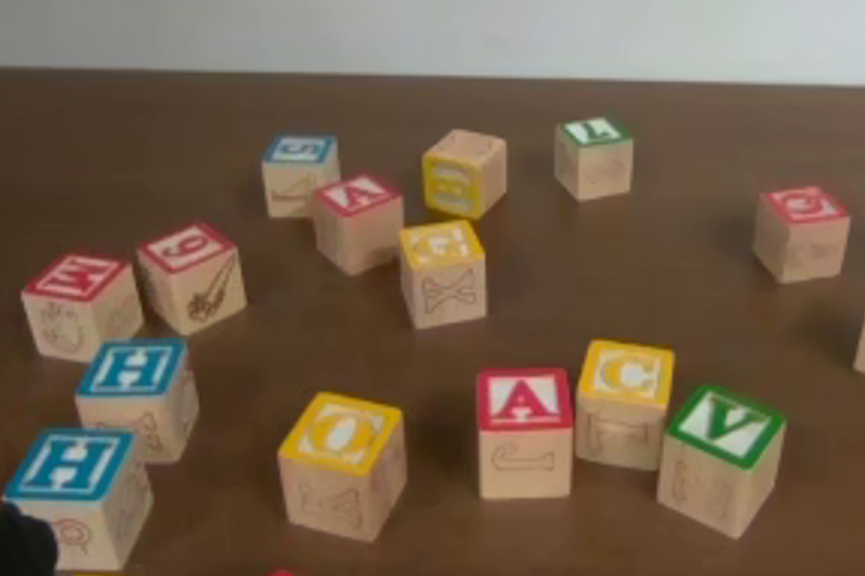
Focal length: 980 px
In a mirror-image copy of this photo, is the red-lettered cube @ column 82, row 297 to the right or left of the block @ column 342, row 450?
Right
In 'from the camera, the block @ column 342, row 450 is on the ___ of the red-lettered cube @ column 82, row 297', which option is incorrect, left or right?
Left
